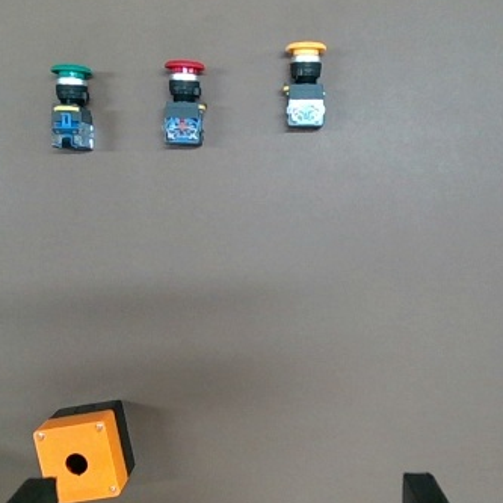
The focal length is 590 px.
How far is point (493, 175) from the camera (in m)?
0.585
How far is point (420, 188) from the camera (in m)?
0.588
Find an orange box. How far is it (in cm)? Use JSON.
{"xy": [82, 444], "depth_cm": 56.4}
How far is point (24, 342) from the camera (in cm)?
61.8
